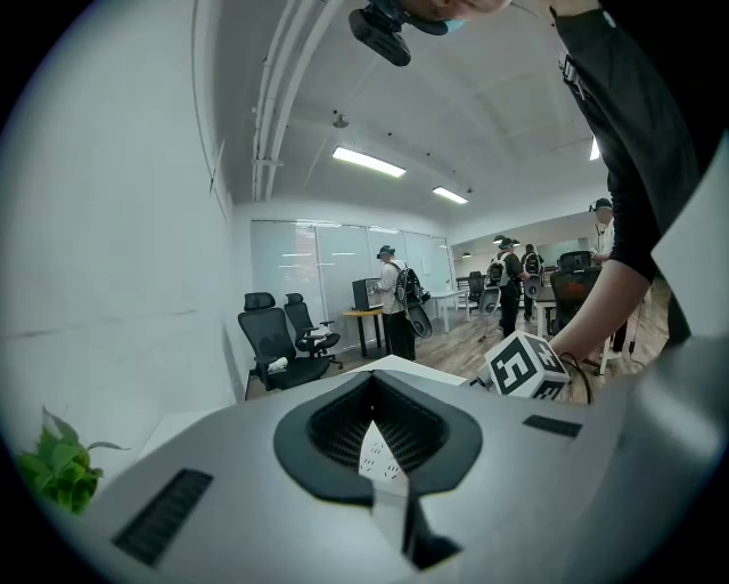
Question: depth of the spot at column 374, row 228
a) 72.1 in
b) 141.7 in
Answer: b

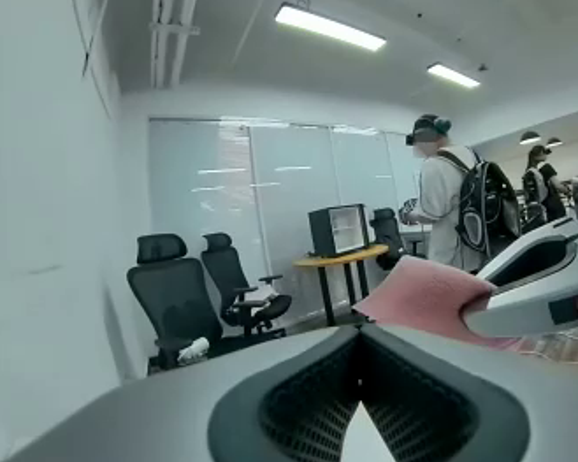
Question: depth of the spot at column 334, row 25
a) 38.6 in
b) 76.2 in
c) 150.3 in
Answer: b

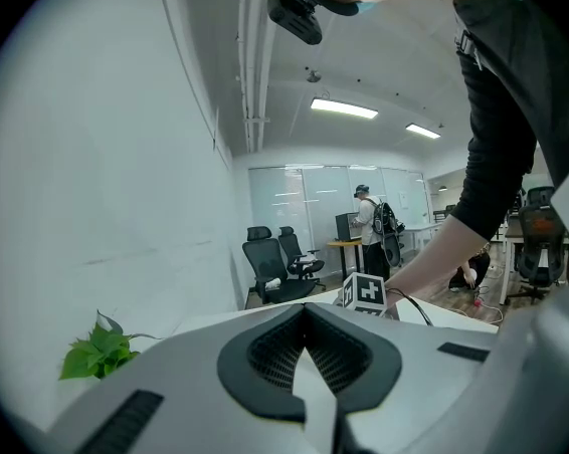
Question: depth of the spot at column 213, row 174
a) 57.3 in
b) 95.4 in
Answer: a

